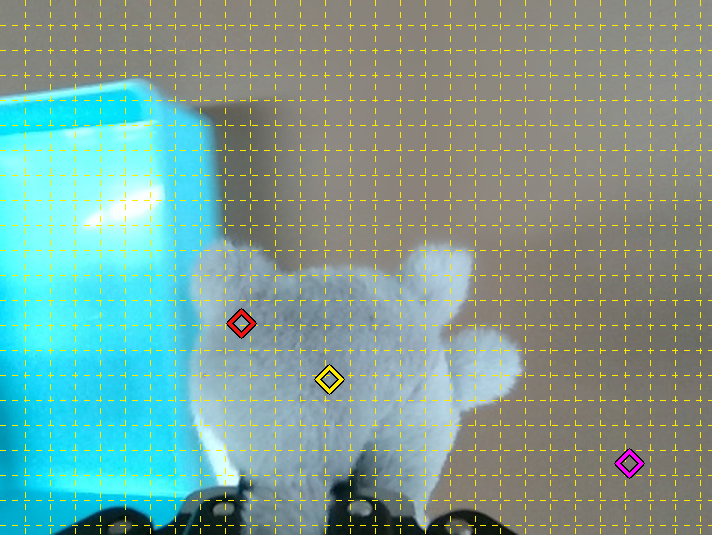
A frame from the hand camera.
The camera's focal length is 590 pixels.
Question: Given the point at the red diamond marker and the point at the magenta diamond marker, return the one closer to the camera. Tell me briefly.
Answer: The point at the red diamond marker, by the look of it.

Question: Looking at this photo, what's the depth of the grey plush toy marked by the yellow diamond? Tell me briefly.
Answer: I'd say 13.1 centimetres.

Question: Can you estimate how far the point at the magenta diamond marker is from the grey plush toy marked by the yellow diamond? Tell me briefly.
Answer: Around 36.2 centimetres.

